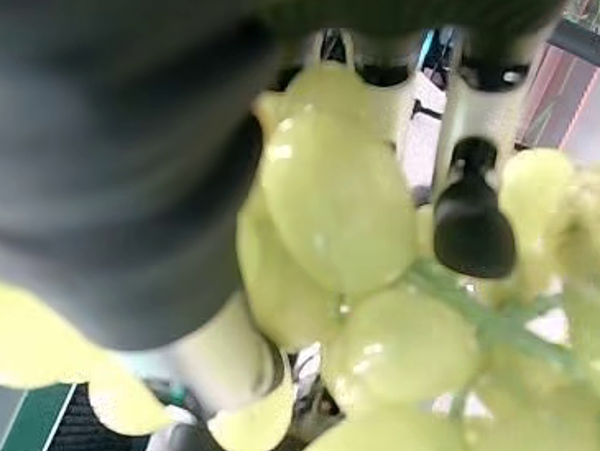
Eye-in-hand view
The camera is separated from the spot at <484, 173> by 112 mm.
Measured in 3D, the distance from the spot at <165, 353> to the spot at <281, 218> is 33 mm.
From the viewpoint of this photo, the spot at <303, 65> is 117 mm away.
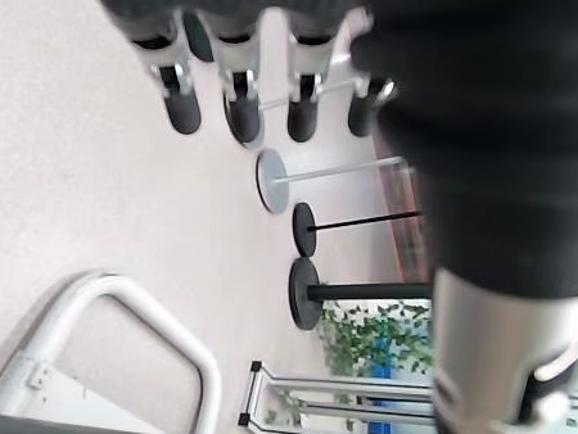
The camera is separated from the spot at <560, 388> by 70 mm.
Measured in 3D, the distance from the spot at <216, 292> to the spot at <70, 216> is 509 mm.
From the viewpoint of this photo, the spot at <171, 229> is 998 mm away.
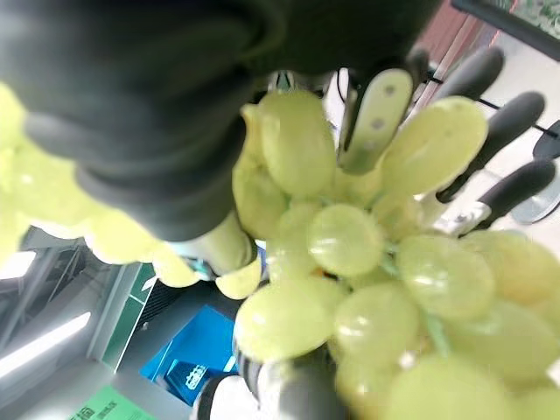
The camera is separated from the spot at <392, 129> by 82 mm.
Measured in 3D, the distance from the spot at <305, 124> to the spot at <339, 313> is 60 mm.
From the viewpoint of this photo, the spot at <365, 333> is 82 mm away.
